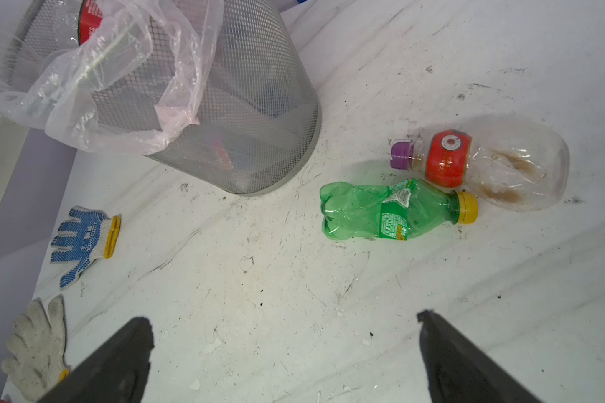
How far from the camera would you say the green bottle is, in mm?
290

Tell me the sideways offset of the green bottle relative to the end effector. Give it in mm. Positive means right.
121

